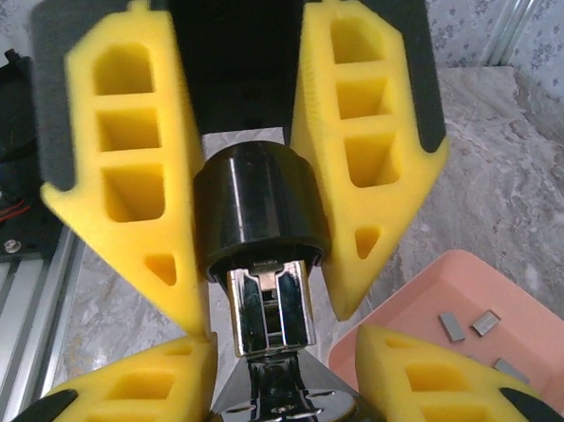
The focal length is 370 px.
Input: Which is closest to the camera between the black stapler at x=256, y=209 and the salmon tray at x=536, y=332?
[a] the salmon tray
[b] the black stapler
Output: [b] the black stapler
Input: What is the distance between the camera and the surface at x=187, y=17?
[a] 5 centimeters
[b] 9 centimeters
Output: [b] 9 centimeters
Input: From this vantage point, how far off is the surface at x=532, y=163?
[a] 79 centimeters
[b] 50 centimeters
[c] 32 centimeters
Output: [b] 50 centimeters
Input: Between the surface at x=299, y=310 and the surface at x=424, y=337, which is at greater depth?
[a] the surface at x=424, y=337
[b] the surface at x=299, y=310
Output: [a] the surface at x=424, y=337
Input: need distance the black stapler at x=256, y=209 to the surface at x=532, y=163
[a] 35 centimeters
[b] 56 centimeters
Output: [b] 56 centimeters
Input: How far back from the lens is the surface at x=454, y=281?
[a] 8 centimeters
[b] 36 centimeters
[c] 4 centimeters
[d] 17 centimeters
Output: [b] 36 centimeters
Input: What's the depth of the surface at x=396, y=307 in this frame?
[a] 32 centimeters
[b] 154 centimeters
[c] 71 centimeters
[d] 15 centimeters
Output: [a] 32 centimeters
